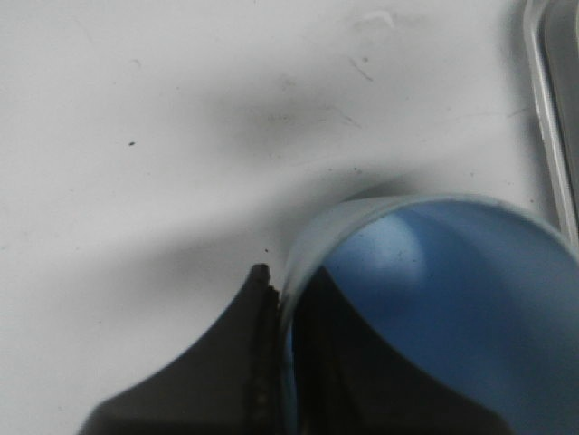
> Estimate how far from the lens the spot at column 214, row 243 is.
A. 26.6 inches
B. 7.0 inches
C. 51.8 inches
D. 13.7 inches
B.
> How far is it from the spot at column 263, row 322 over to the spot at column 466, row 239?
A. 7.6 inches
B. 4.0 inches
B.
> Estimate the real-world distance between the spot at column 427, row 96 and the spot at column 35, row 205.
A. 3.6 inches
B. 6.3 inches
B.
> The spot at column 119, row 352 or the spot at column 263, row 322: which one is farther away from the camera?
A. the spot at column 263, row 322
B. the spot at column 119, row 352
B.
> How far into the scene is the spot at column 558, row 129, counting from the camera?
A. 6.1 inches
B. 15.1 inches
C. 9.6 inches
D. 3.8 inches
A.
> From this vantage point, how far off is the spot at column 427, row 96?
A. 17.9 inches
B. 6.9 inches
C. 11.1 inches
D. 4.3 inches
B.
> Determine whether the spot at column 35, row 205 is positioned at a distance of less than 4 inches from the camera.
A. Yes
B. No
B.
